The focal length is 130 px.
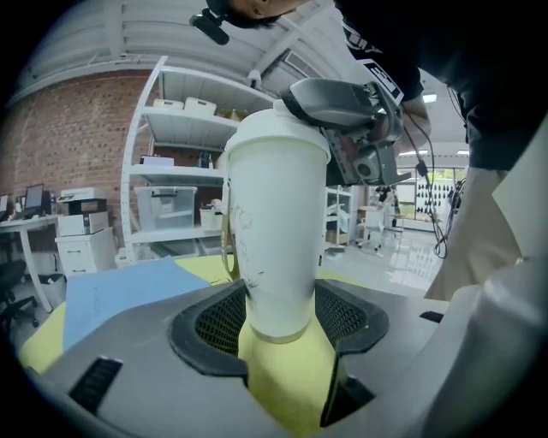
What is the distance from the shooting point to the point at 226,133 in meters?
1.024

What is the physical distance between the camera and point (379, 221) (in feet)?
7.549

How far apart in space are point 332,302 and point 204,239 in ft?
3.731

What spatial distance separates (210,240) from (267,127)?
109.1 cm

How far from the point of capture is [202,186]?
1.282 metres

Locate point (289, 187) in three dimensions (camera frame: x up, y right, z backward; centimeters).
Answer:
(2.0, 0.7, -8.4)

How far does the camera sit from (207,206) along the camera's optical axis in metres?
0.803

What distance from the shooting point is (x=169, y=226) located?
76.8 cm

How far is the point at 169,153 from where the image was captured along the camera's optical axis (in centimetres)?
107.0

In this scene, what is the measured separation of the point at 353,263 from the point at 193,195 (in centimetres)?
222.5

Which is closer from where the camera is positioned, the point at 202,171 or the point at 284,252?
the point at 284,252

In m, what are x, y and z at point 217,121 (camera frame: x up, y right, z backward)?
(0.740, -0.461, -0.804)

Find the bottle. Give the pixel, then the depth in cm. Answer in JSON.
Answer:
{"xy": [275, 239], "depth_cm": 8.9}

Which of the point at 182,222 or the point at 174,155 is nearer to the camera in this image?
the point at 182,222

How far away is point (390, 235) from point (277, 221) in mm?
3895

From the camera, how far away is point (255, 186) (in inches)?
3.38

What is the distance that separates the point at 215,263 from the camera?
27.5 centimetres

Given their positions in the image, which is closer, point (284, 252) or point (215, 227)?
point (284, 252)
